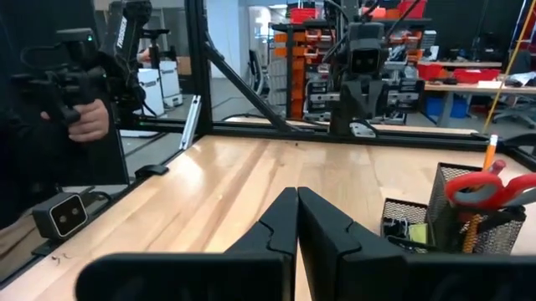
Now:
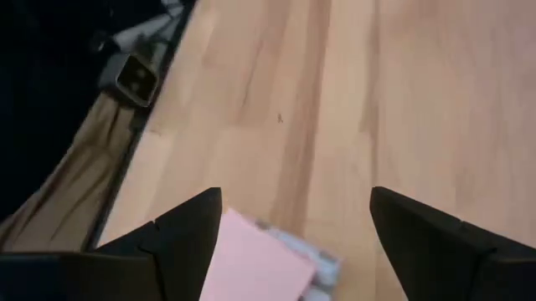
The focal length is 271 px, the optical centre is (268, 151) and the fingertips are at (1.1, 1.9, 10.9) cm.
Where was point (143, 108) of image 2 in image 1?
[58, 238]
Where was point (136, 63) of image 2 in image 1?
[77, 202]
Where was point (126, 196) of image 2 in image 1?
out of view
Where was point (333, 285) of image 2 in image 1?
out of view
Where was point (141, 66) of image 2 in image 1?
[79, 206]
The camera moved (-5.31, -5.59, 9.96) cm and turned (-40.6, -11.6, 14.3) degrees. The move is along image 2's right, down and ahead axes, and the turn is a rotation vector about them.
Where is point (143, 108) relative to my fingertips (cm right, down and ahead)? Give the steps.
Match in image 1: (58, 238)
Lens distortion: small, but the shift is too small to rely on once the turn is undone
Estimated depth ~ 29.3 cm
Right of the camera ~ -13.6 cm
Down from the camera ~ -4.8 cm
Offset = (right, down, depth) - fingertips = (-13.6, -4.8, 29.3) - (1.1, 1.9, 10.9) = (-14.7, -6.7, 18.4) cm
Between the fingers? no
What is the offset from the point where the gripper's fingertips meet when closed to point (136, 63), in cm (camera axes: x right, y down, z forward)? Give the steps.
Match in image 1: (77, 202)
Lens distortion: small, but the shift is too small to rely on once the turn is undone
Estimated depth ~ 28.1 cm
Right of the camera ~ -13.8 cm
Down from the camera ~ -9.3 cm
Offset = (right, down, depth) - fingertips = (-13.8, -9.3, 28.1) - (1.1, 1.9, 10.9) = (-14.9, -11.2, 17.2) cm
Between the fingers? no
